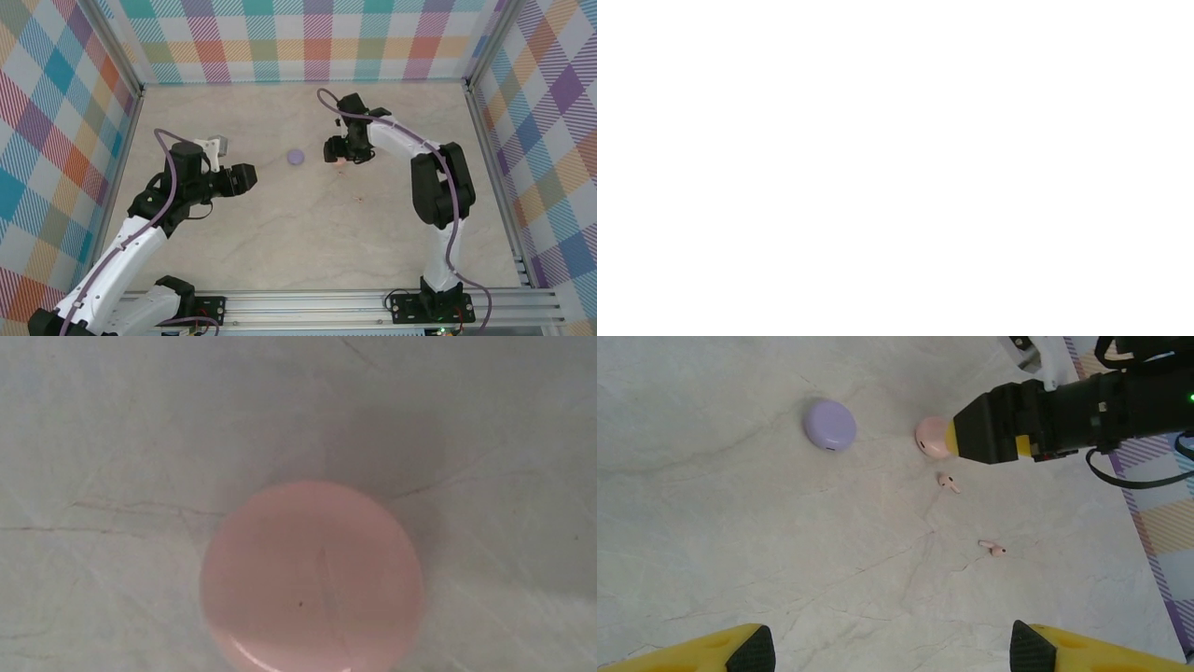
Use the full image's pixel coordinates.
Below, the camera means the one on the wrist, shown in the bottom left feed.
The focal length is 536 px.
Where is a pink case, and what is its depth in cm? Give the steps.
Position in the image: (312, 587)
Edge pixels: (200, 588), (423, 588)
Size in the image = 423 - 200 = 223 px
Physical size ~ 4.9 cm
Depth = focal length * physical size / size in the image = 536 * 4.9 / 223 = 11.8 cm
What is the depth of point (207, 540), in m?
0.14
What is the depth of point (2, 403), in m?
0.14
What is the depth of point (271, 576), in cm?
11.4
